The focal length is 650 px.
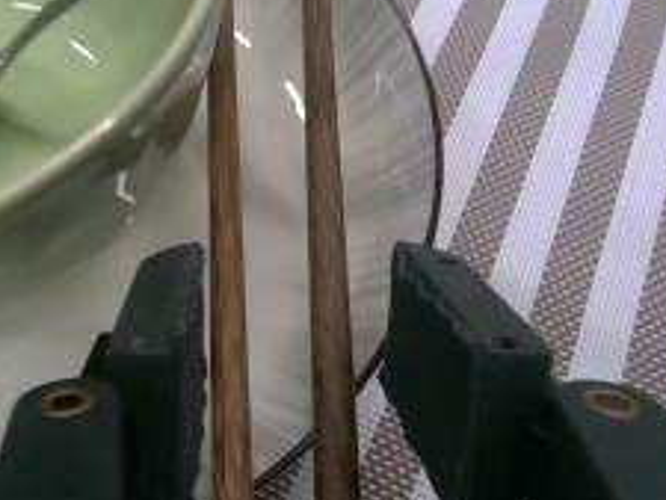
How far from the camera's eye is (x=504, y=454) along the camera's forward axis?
2.83 inches

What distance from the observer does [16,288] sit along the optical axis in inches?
3.75

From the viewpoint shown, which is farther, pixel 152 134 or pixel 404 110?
pixel 404 110

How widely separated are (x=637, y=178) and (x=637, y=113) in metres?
0.022

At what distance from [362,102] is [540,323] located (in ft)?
0.216

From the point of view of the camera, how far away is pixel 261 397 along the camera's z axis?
0.390 ft

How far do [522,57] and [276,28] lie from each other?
2.86 inches

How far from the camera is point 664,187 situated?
178 mm

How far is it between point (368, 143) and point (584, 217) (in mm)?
61

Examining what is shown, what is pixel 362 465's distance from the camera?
0.136 m

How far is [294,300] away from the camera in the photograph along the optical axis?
132 mm

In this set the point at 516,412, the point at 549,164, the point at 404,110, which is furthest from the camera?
the point at 549,164

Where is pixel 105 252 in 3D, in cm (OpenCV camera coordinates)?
(-5.2, 0.1, 14.0)

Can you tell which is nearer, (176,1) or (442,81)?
(176,1)

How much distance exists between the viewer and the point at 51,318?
5.21 inches

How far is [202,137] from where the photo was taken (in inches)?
6.15

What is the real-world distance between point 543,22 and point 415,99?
0.265 ft

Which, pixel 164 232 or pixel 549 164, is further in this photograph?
pixel 549 164

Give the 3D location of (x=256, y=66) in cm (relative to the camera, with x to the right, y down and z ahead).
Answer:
(-2.0, -4.8, 16.6)

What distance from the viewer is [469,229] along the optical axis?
0.165 meters

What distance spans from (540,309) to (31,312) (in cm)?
11.6

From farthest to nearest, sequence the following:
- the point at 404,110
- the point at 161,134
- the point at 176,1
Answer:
1. the point at 404,110
2. the point at 176,1
3. the point at 161,134

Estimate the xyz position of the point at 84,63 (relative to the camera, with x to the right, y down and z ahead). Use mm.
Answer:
(-60, -45, 148)
